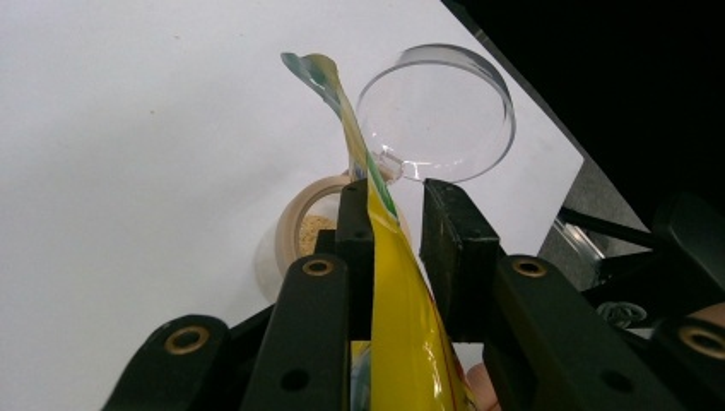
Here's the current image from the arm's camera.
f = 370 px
- range to the little tan cup @ (300, 228) (m): 0.20
- the spot at pixel (171, 305) or the yellow snack bag @ (397, 327) farther away: spot at pixel (171, 305)
- 3D distance between the little tan cup @ (300, 228) and the yellow snack bag @ (397, 327) (m): 0.13
- the spot at pixel (640, 250) camera range (m): 1.42
- further back: the spot at pixel (65, 125) or the spot at pixel (455, 103): spot at pixel (65, 125)
